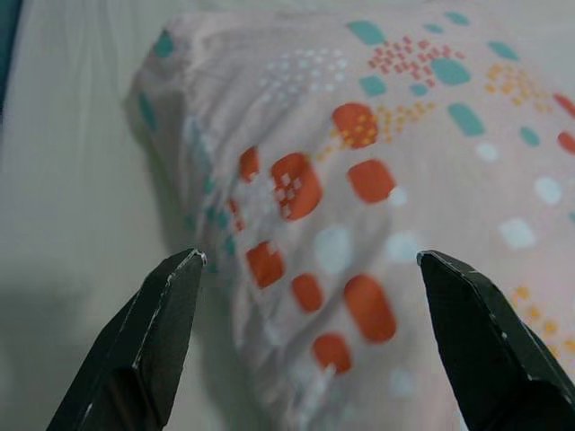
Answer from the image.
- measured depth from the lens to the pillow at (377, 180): 199mm.
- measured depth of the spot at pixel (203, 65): 254mm.
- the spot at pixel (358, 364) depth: 170mm.
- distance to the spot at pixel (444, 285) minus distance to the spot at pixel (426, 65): -137mm.
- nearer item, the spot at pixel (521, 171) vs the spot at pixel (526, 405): The spot at pixel (526, 405).
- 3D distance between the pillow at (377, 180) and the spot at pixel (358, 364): 95mm.
